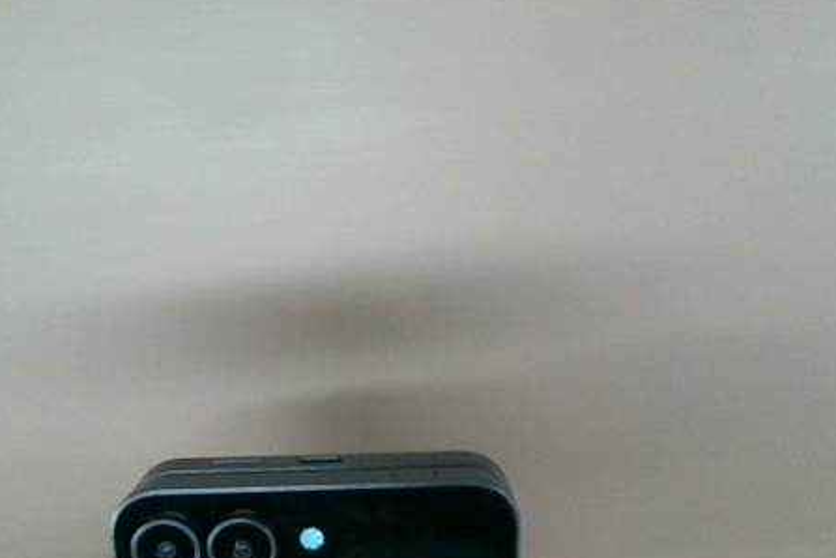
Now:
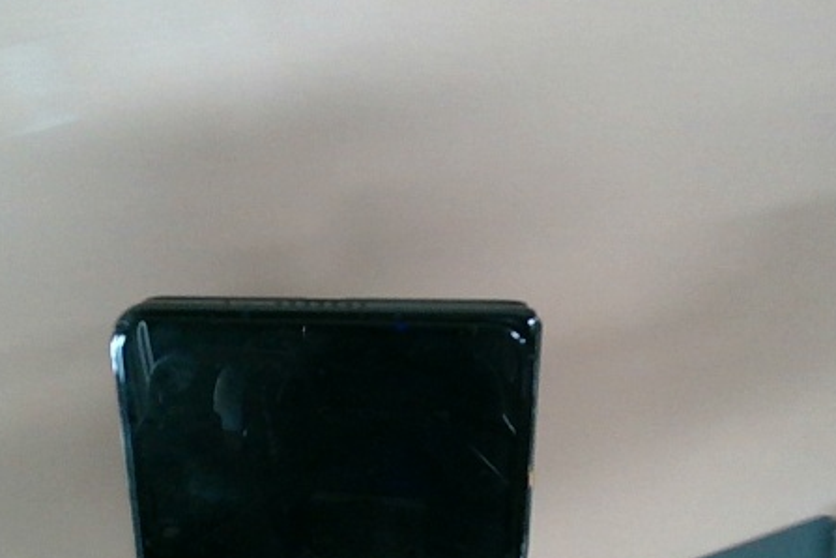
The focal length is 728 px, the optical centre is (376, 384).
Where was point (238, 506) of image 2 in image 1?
moved
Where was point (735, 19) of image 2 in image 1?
[364, 224]
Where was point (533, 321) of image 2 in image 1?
moved
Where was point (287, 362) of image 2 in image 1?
moved
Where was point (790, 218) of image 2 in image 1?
hidden
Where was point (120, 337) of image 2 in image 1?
moved
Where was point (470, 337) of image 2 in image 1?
moved
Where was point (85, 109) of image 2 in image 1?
out of view
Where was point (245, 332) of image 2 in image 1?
moved
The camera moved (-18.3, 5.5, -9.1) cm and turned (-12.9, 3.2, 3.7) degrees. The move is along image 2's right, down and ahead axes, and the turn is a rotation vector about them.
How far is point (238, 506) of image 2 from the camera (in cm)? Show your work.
Match in image 1: it moved, so can't triangulate
Depth by eye ≈ 12.6 cm
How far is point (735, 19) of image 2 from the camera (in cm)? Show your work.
Match in image 1: (364, 224)
Lens distortion: small
Corrected for the turn = (364, 224) rotated by (12.9, -3.2, -3.7) degrees = (304, 42)
Parallax in x = 304 - 735 = -431 px
Pixels from centre = 304 - 376 = -72 px
Depth = (focal length × move right - pixels from centre × move ahead) / parallax = (728 × (-18.3) - (-72) × (-9.1)) / (-431) = (-13322.4 - 655.2) / (-431) = -13977.6 / (-431) = 32.4 cm
